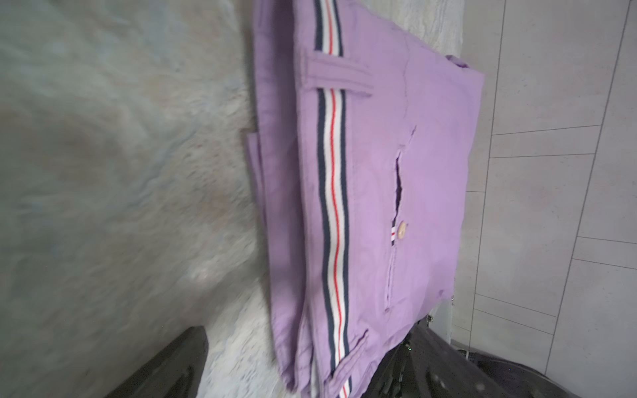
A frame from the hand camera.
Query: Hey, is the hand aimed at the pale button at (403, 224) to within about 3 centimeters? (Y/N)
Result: N
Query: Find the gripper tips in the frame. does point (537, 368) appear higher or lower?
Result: Lower
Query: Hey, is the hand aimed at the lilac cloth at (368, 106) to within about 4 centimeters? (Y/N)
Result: N
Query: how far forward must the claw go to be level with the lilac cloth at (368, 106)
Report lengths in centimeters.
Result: About 7 centimeters
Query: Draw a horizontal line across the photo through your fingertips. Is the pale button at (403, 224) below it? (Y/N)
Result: N
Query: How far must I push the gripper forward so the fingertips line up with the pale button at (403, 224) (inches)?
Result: About 4 inches
